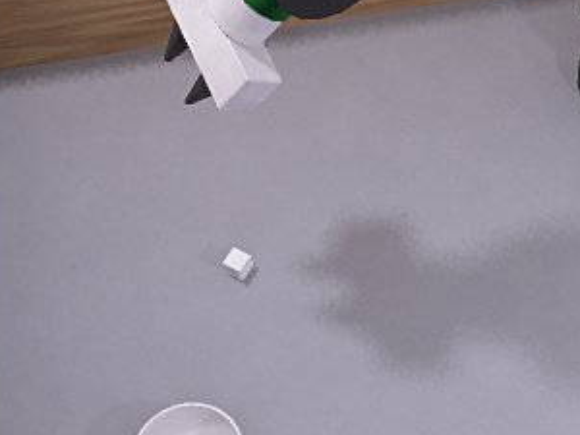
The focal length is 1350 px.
Query: How far away from the viewer does the spot at pixel <188, 377> sit? Roughly is fine.
Result: Approximately 5 feet.
Query: How far away from the viewer does the spot at pixel <227, 26> sit? Roughly is fine.
Result: Approximately 4 feet.
Query: How far away from the viewer does the spot at pixel <269, 0> sit? Roughly is fine.
Result: Approximately 4 feet.
